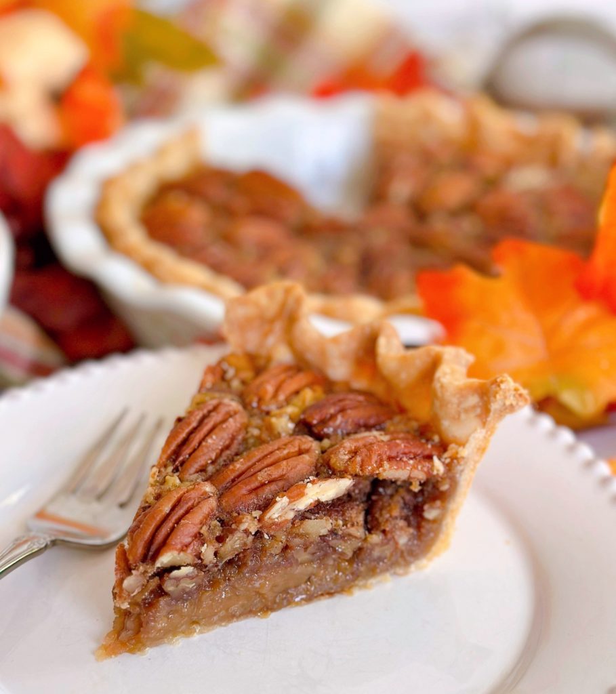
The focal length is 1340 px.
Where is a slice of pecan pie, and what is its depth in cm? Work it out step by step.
Pixel: (299, 473)
Opposite edges: (98, 654), (466, 355)
Size in the image = sqrt((466 - 98)**2 + (654 - 355)**2) = 474 px
Real size ~ 12.1 cm
Distance from the camera = focal length * real size / size in the image = 1340 * 12.1 / 474 = 34.2 cm
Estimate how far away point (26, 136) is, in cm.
50.1
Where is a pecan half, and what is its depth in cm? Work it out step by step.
Pixel: (385, 457)
Opposite edges: (324, 455), (440, 459)
Size in the image = sqrt((440 - 324)**2 + (459 - 455)**2) = 116 px
Real size ~ 2.9 cm
Distance from the camera = focal length * real size / size in the image = 1340 * 2.9 / 116 = 33.5 cm
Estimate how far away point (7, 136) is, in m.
0.48
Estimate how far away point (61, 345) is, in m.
0.47
